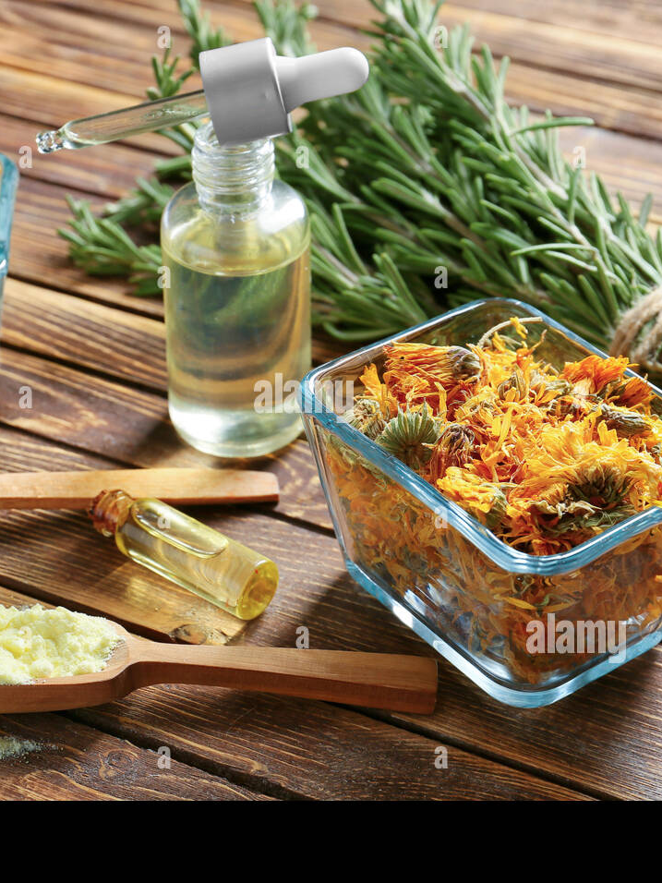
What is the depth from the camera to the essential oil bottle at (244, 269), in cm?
41.2
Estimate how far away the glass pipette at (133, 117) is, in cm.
38.9
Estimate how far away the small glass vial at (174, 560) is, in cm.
39.1
